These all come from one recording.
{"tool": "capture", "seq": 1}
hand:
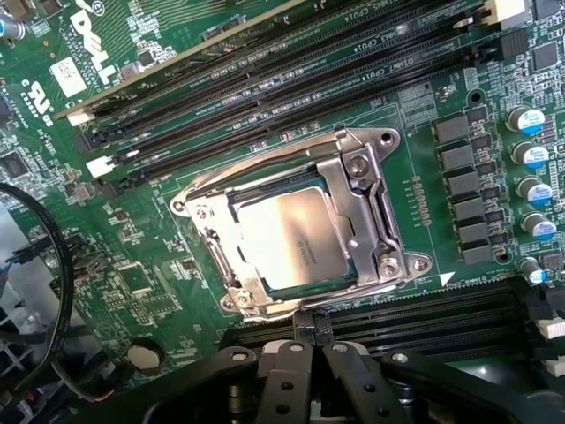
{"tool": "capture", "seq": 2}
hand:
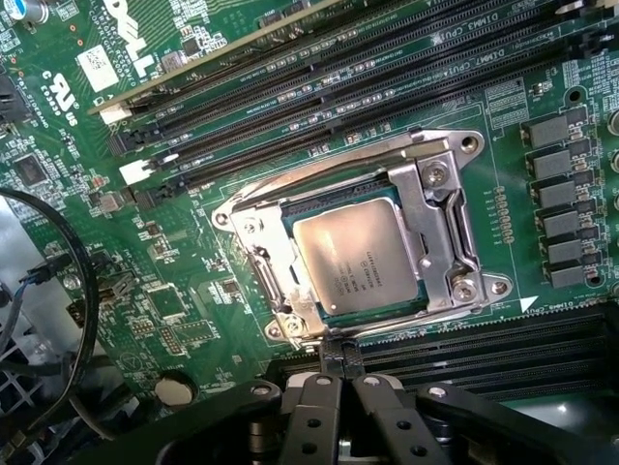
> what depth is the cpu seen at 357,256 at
0.138 m
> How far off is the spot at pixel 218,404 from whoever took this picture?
0.093 m
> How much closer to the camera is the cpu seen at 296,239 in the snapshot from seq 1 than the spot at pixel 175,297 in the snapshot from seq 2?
0.028 m
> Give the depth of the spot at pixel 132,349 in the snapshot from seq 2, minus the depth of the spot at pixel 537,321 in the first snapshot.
0.059 m
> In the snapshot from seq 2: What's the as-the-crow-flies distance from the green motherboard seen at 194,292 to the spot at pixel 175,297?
0.011 m
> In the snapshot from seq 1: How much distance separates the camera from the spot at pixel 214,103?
0.135 m
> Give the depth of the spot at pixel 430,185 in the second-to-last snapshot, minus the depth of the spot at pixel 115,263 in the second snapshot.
-0.037 m
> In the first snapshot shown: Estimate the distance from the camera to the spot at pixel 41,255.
0.189 m
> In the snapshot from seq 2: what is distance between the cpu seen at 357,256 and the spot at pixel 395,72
0.062 m
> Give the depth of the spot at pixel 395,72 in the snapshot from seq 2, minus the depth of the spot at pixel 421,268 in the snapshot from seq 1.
-0.030 m
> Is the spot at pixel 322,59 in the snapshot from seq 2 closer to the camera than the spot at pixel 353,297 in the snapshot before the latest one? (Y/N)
Y
